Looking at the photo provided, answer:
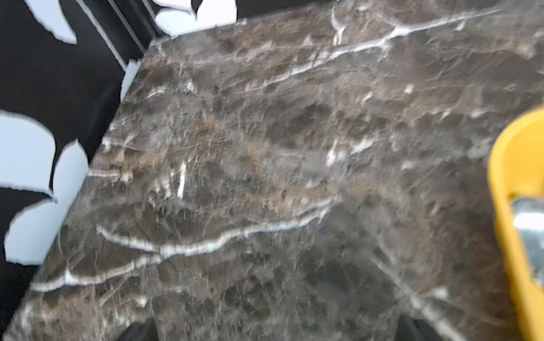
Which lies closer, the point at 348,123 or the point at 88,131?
the point at 348,123

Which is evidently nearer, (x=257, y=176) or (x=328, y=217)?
(x=328, y=217)

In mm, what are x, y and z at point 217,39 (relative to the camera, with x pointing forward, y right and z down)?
(482, -75, -171)

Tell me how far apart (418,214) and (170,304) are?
0.20 m

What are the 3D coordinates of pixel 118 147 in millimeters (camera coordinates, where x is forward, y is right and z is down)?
(416, -180, -26)

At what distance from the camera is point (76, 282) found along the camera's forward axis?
32.8 cm

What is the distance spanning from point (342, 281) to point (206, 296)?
10.4 centimetres

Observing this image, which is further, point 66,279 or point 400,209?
point 66,279

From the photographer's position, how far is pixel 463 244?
0.25m

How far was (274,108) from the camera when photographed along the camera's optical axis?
0.37 meters

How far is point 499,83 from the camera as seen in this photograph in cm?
30.6

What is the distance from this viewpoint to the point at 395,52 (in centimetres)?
36.5

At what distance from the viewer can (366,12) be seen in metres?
0.41

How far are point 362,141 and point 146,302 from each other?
0.718ft

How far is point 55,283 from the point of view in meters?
0.33

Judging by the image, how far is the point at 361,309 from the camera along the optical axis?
0.24 metres

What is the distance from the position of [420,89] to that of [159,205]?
0.27 meters
